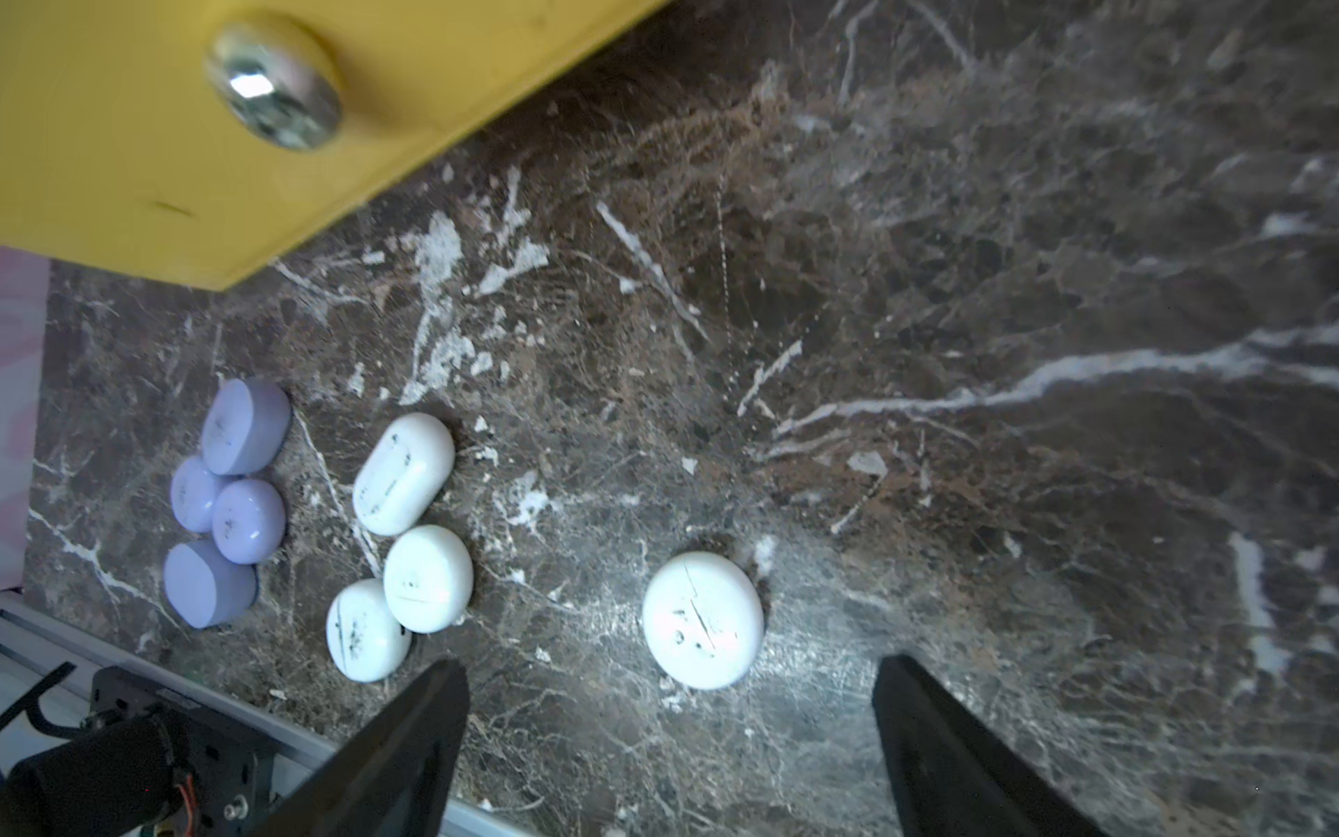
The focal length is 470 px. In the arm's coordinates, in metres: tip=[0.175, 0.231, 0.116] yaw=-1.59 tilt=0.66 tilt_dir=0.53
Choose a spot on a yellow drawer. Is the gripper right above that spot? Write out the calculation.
Yellow drawer: at (141, 187)
Where the gripper would land: (764, 574)
Gap right in the image ≈ -0.134 m
Gap up in the image ≈ 0.108 m
Image right, in the arm's axes = (cos(yaw), sin(yaw)) = (cos(-1.59), sin(-1.59)) = (-0.019, -1.000)
Image up, in the arm's axes = (-sin(yaw), cos(yaw)) = (1.000, -0.019)
Move = gap right · image right + gap up · image up = -0.134 · (-0.019, -1.000) + 0.108 · (1.000, -0.019) = (0.111, 0.132) m
Target = tip + move = (0.175, 0.231) + (0.111, 0.132) = (0.286, 0.363) m
Length of the move = √(0.111² + 0.132²) = 0.172 m
Lined up (within 0.02 m)? 0.172 ≥ 0.02, so no
